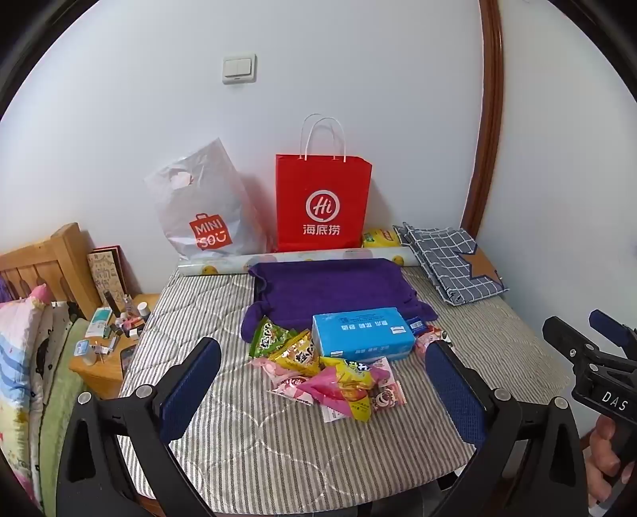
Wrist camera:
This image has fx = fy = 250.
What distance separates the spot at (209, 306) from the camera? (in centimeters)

47.9 cm.

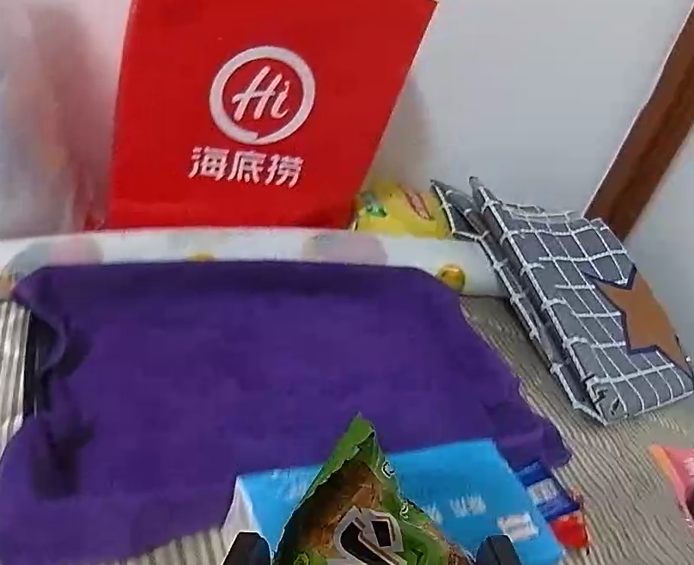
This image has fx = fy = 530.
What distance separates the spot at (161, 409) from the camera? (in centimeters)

30.6 cm.

